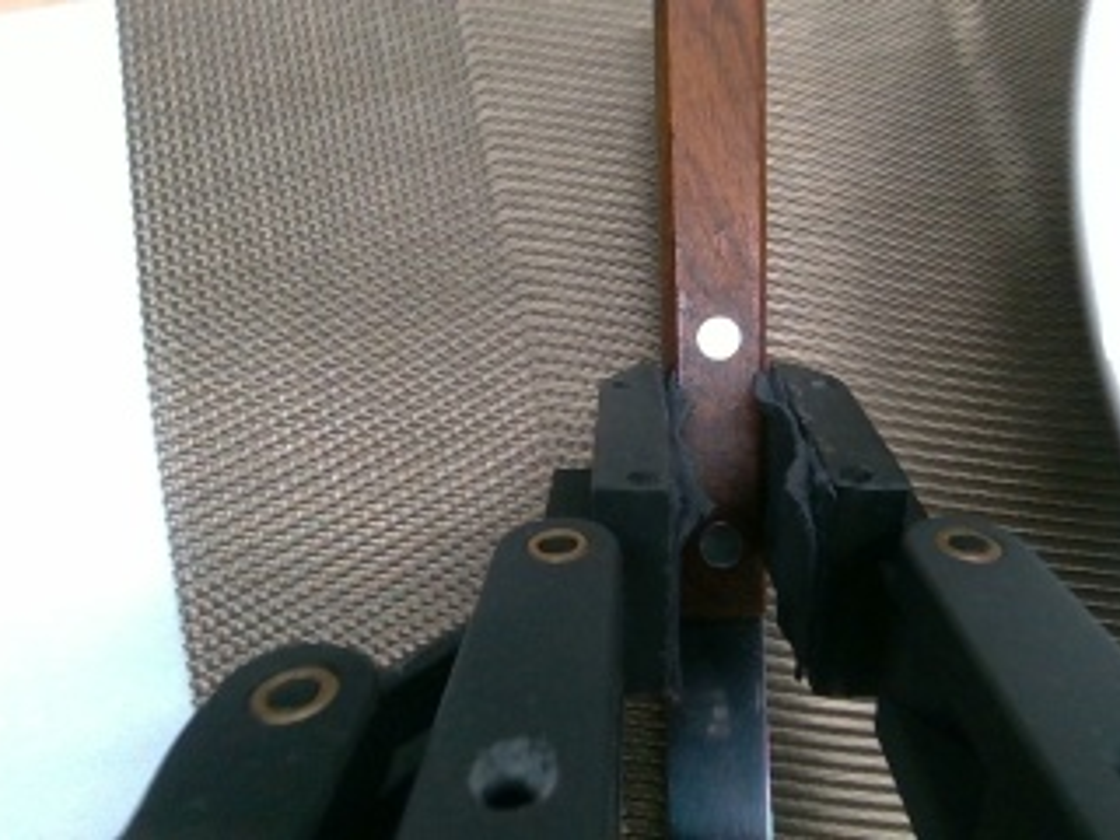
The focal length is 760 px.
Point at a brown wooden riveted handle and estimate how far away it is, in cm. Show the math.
Position in the image: (719, 260)
Edge pixels: (663, 308), (761, 308)
Size in pixels = 761 − 663 = 98 px
True size ≈ 1.2 cm
Distance = focal length × true size ÷ size in pixels = 760 × 1.2 ÷ 98 = 9.3 cm
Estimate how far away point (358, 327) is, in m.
0.122
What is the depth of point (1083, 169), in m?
0.091
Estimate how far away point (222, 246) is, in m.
0.123
